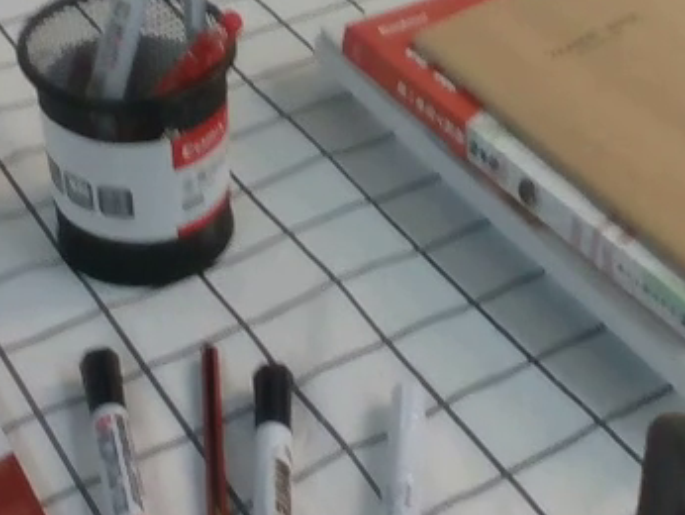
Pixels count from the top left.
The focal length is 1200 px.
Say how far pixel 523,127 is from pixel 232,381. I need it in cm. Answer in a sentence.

Measured point to point, pixel 523,127 and pixel 232,381 are 16.6 cm apart.

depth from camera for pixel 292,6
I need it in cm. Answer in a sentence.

Seen from the camera, pixel 292,6 lies at a depth of 68.6 cm.

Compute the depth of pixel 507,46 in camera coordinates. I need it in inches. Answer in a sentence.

Pixel 507,46 appears at a camera distance of 22.1 in.

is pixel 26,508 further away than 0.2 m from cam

yes

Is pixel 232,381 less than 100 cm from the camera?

yes

